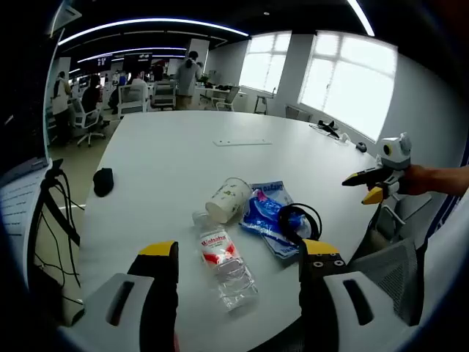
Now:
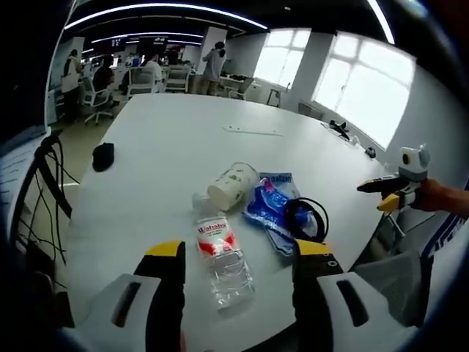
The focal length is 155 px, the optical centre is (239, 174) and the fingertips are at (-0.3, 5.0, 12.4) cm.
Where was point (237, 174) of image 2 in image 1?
[231, 190]
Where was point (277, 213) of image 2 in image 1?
[271, 221]
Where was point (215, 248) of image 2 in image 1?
[219, 258]
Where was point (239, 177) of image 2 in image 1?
[234, 192]
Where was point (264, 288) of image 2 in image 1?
[267, 289]
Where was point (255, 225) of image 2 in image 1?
[252, 234]
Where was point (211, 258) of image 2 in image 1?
[216, 267]
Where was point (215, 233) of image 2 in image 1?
[217, 244]
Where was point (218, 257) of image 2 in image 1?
[222, 265]
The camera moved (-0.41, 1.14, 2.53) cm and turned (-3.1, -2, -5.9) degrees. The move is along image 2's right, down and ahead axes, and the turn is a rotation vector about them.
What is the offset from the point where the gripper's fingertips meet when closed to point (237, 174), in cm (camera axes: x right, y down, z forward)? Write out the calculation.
Match in image 1: (231, 190)
Lens distortion: small
With the camera's turn undone = (231, 190) rotated by (3.1, 2, 5.9) degrees = (235, 181)
Disparity in y = 181 - 174 = 7 px, too small to triangulate
Depth by eye ≈ 27.2 cm
Right of the camera ≈ -0.2 cm
Down from the camera ≈ 0.0 cm
Offset = (right, down, depth) - fingertips = (-0.2, 0.0, 27.2) - (-0.3, 5.0, 12.4) = (0.1, -5.0, 14.8) cm
Between the fingers? no
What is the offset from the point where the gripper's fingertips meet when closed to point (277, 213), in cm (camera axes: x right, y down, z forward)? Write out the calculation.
Match in image 1: (271, 221)
Lens distortion: small
With the camera's turn undone = (271, 221) rotated by (3.1, 2, 5.9) degrees = (272, 216)
Disparity in x = 272 - 277 = -5 px, too small to triangulate
Depth by eye ≈ 27.9 cm
Right of the camera ≈ 7.2 cm
Down from the camera ≈ 7.4 cm
Offset = (right, down, depth) - fingertips = (7.2, 7.4, 27.9) - (-0.3, 5.0, 12.4) = (7.5, 2.4, 15.5) cm
Between the fingers? no
